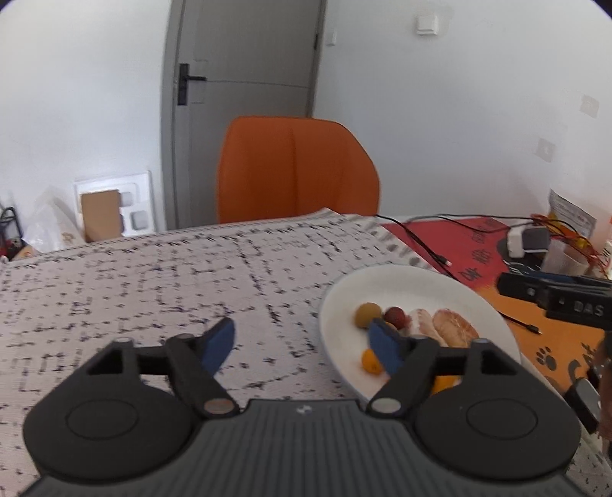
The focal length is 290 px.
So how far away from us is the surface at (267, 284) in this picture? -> 31.8 cm
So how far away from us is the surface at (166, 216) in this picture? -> 149.6 cm
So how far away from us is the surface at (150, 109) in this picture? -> 118.2 cm
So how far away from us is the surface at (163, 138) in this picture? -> 128.3 cm
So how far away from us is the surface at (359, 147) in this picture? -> 77.6 cm
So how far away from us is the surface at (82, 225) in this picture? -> 122.2 cm
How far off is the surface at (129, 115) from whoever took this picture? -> 114.2 cm
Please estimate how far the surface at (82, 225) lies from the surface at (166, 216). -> 51.5 cm
